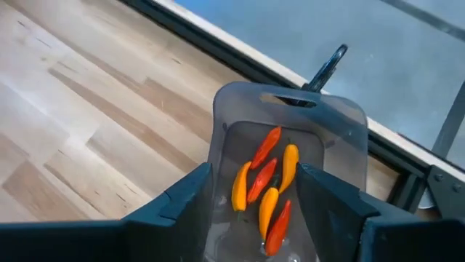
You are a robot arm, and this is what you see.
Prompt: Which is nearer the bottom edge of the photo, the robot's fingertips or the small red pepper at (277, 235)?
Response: the small red pepper at (277, 235)

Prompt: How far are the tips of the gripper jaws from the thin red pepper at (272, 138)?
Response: 0.169 meters

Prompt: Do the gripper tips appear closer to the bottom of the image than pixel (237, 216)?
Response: no

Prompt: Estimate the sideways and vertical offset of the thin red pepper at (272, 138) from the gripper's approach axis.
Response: right 0.029 meters / down 0.049 meters

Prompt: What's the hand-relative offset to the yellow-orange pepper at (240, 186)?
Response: left 0.008 meters / down 0.091 meters / forward 0.123 meters

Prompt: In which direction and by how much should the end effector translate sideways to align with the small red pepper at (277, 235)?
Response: right 0.030 meters

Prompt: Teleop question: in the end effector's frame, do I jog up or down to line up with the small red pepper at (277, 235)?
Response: down

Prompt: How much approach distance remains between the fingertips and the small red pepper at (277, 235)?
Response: 0.094 meters

